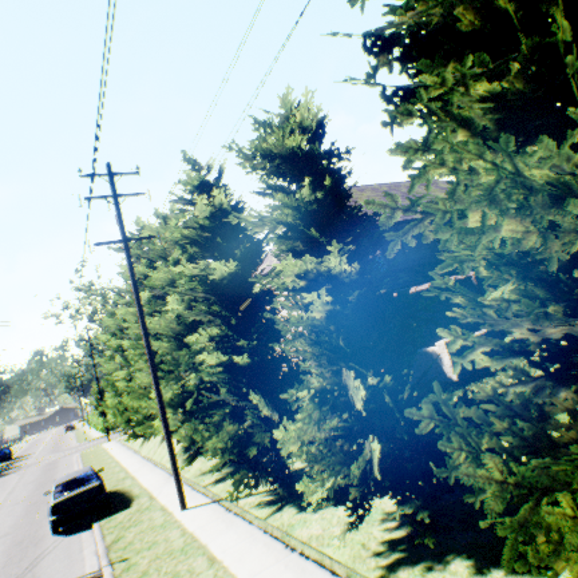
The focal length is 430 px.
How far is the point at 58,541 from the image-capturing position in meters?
15.6

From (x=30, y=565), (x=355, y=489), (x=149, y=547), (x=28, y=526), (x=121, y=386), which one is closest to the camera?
(x=355, y=489)

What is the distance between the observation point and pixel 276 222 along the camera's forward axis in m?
8.55

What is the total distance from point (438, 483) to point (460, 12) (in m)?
7.18

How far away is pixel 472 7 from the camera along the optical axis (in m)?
3.61

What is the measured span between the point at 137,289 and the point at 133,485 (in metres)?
10.2

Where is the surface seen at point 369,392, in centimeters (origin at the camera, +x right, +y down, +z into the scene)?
(152, 188, 810)

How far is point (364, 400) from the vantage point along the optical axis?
8.03m

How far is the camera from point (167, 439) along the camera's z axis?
1430 centimetres

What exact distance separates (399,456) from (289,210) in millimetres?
4906

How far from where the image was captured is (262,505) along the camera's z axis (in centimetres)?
1251

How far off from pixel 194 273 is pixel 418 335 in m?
7.70

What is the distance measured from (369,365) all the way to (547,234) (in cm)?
508

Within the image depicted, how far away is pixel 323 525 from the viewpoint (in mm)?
9997

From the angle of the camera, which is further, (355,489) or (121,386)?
(121,386)

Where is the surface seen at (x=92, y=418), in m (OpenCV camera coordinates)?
(-33.34, 21.59, 76.89)

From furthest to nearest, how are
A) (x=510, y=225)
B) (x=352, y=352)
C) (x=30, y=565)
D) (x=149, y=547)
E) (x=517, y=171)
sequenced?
1. (x=30, y=565)
2. (x=149, y=547)
3. (x=352, y=352)
4. (x=510, y=225)
5. (x=517, y=171)

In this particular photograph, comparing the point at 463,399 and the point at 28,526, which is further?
the point at 28,526

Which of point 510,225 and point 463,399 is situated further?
point 463,399

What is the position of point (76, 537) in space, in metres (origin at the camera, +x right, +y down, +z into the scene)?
(-7.01, 8.14, 15.34)

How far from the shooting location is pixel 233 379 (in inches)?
517

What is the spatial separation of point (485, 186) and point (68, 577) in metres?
13.9

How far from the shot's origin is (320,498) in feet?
26.4
